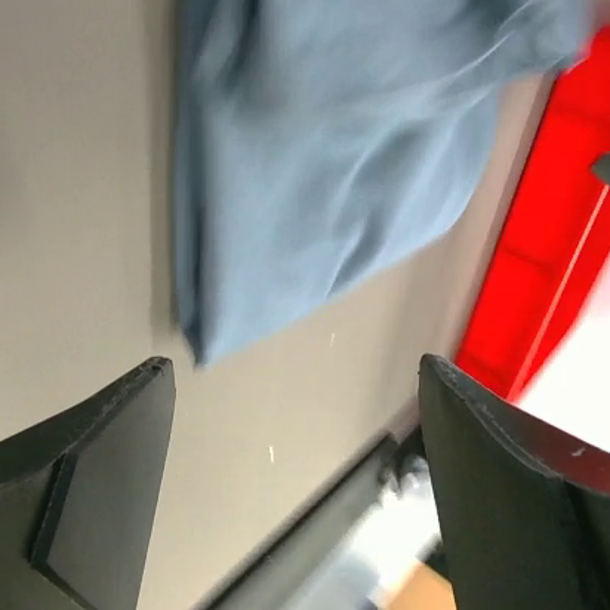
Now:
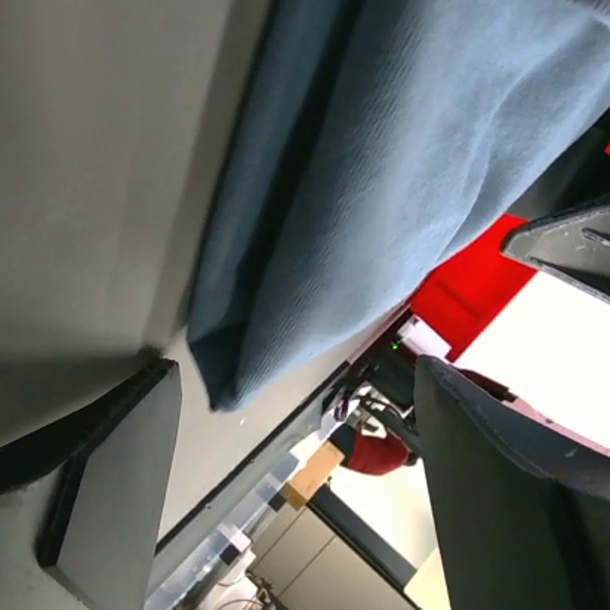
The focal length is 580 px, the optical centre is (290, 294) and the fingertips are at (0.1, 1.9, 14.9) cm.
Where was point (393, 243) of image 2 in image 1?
[279, 251]
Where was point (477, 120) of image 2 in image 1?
[332, 189]
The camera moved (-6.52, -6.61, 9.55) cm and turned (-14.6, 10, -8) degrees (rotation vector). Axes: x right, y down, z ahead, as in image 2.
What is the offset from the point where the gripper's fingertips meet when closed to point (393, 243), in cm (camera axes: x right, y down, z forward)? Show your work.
In image 1: (279, 251)
Lens distortion: small
Corrected for the turn = (279, 251) rotated by (14.6, -10, 8) degrees = (190, 85)
Disparity in x = 190 − 393 = -203 px
Pixels from centre = 190 − 290 = -100 px
Depth = (focal length × move right − pixels from centre × move ahead) ÷ disparity = (580 × (-6.52) − (-100) × 9.55) ÷ (-203) = (-3781.6 − (-955)) ÷ (-203) = -2826.6 ÷ (-203) = 13.9 cm
Right of the camera = (x − centre x) × depth ÷ focal length = (393 − 290) × 13.9 ÷ 580 = 2.5 cm
Down from the camera = (y − centre y) × depth ÷ focal length = (243 − 294) × 13.9 ÷ 580 = -1.2 cm
Offset = (right, down, depth) − fingertips = (2.5, -1.2, 13.9) − (0.1, 1.9, 14.9) = (2.4, -3.1, -1.0) cm
Is that point where the fingertips would close? no
